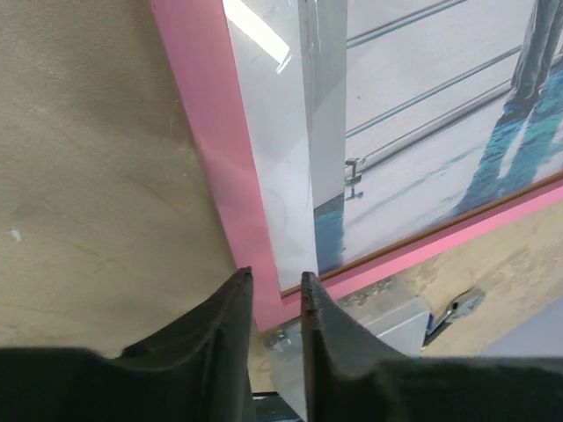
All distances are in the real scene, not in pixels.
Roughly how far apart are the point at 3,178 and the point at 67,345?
0.121 meters

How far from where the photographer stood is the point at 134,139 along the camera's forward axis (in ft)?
0.489

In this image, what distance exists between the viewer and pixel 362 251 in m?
0.258

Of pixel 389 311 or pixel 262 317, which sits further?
pixel 389 311

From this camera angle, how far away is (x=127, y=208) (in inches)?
6.72

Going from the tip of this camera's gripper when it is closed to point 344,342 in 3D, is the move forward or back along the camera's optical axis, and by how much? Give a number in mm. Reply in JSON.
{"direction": "back", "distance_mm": 71}

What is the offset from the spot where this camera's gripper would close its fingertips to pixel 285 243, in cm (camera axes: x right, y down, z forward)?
(0.4, -0.7, 6.8)

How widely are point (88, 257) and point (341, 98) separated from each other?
138 millimetres

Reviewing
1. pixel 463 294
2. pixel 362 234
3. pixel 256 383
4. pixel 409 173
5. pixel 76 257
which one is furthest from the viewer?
pixel 463 294

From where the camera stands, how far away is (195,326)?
0.287ft

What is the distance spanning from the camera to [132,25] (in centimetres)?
12.2

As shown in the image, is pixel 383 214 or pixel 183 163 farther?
pixel 383 214

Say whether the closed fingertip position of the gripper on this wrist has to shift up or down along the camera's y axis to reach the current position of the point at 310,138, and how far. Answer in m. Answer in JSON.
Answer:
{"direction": "up", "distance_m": 0.058}

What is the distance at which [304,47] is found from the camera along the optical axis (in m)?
0.140

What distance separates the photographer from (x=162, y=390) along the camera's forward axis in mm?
49

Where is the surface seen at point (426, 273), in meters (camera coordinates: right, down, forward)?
(0.137, 0.060, 0.351)

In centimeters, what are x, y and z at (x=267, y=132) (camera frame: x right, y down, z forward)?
(-0.6, -3.3, 15.8)

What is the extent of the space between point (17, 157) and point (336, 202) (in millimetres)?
146

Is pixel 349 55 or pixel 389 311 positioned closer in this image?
pixel 349 55

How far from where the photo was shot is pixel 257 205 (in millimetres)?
181

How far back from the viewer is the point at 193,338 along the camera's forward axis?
8.1 cm

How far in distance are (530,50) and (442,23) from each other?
6.7cm

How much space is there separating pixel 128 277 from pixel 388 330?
0.628 feet

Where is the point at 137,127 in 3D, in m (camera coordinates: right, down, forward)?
(-0.055, -0.032, 0.147)

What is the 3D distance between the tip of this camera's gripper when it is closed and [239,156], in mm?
51

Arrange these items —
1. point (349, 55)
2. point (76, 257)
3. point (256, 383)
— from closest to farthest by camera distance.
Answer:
point (349, 55), point (76, 257), point (256, 383)

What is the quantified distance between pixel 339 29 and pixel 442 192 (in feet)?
0.487
